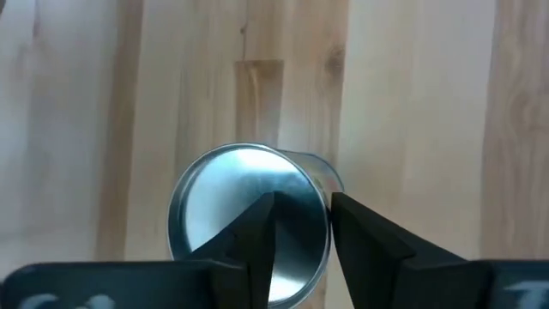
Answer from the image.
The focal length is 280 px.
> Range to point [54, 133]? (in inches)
10.6 inches
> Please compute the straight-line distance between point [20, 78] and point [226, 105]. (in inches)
9.3 inches
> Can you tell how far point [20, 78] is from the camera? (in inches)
11.1 inches
